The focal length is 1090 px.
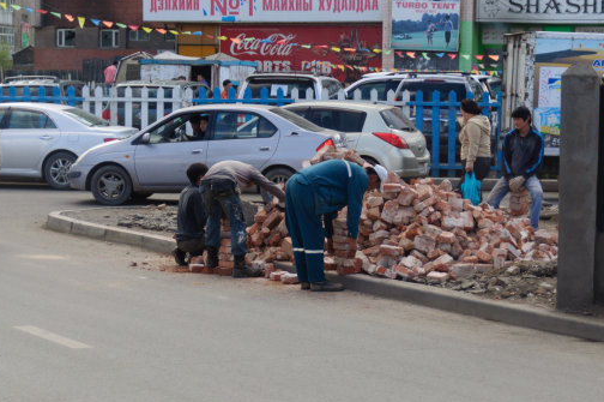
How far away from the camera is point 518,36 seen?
1891 centimetres

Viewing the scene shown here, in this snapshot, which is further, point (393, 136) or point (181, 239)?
point (393, 136)

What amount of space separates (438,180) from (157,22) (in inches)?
1145

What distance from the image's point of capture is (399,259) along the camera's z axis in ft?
35.8

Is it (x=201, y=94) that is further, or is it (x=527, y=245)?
(x=201, y=94)

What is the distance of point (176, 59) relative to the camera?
119 ft

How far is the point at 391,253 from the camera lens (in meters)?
10.8

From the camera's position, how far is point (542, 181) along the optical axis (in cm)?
1980

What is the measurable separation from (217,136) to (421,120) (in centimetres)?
545

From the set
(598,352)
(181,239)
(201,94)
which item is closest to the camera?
(598,352)

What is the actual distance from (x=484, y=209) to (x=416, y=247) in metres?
1.63

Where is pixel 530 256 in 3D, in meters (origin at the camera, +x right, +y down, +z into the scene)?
(2.33, 0.56, 11.15)

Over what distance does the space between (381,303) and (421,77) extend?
12.7 metres

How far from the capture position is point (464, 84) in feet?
70.5

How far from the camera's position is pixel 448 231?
1135 cm

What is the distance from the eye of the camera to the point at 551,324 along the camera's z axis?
8.80 metres

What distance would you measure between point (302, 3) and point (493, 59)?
322 inches

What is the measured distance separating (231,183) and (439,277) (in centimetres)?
228

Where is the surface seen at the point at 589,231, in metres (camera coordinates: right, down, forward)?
(2.38, 0.25, 9.07)

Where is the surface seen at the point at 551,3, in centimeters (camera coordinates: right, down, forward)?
(917, -726, 4009)

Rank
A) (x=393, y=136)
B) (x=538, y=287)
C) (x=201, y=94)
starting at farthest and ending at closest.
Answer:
(x=201, y=94) → (x=393, y=136) → (x=538, y=287)

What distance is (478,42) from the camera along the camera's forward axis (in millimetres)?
42283

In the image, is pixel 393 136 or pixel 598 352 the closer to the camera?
pixel 598 352
